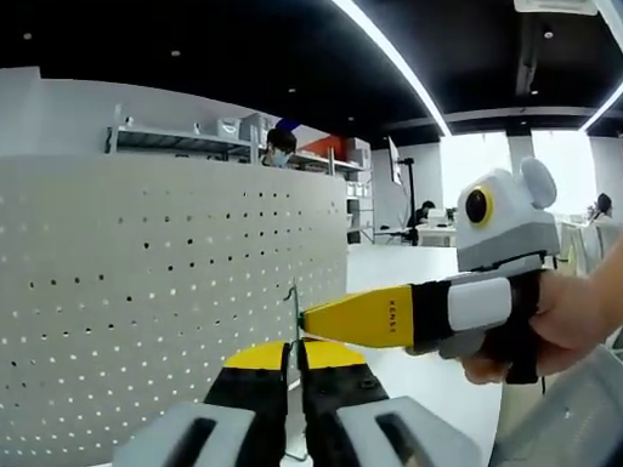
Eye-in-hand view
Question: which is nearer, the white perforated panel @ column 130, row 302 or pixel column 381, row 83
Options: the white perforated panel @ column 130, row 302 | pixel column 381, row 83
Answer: the white perforated panel @ column 130, row 302

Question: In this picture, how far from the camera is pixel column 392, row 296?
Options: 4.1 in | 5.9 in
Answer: 4.1 in

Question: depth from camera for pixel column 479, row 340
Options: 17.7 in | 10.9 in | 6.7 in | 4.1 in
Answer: 4.1 in

